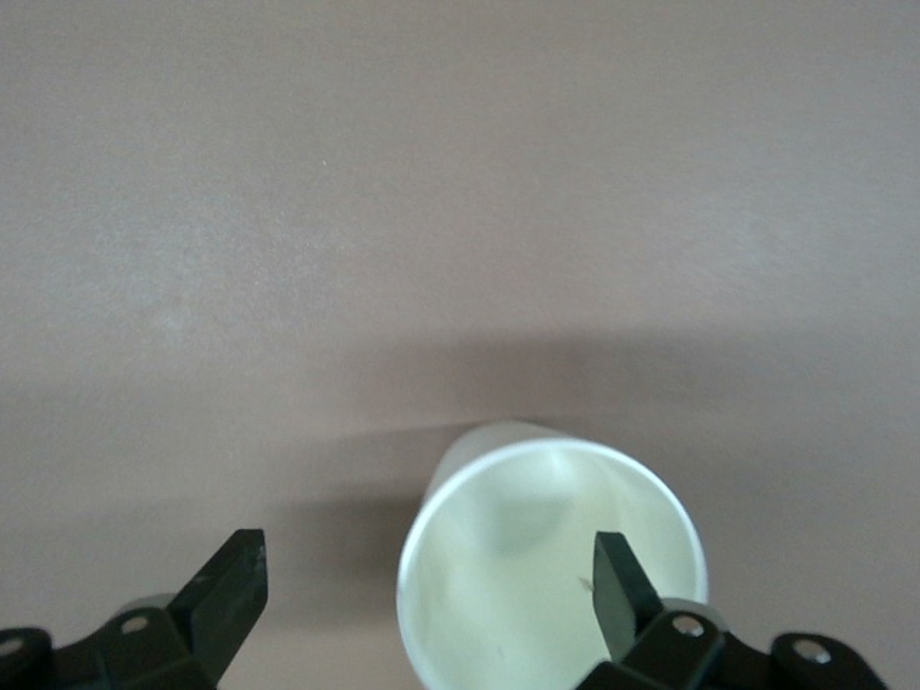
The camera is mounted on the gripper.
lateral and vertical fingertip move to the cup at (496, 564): right 2 cm, then down 2 cm
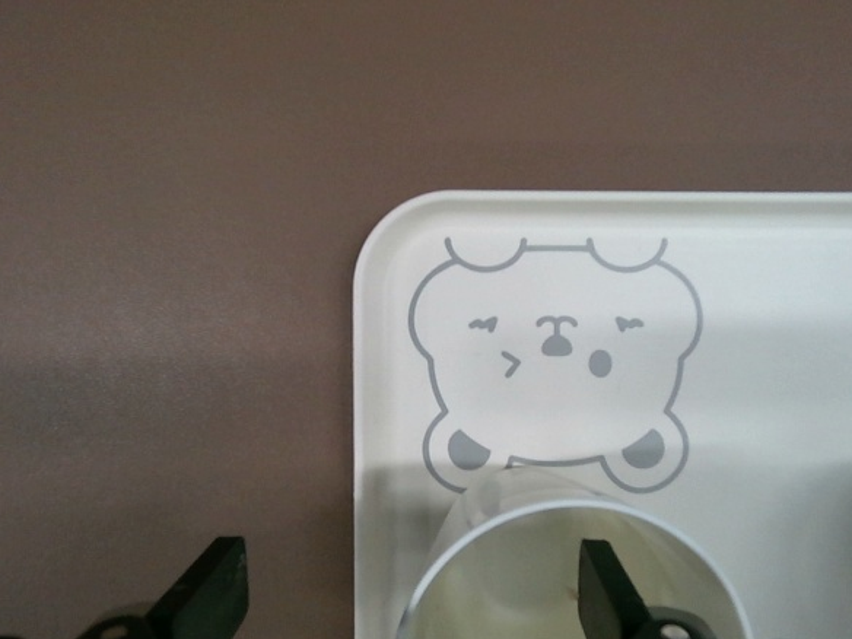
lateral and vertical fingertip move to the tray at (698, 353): right 10 cm, then up 6 cm
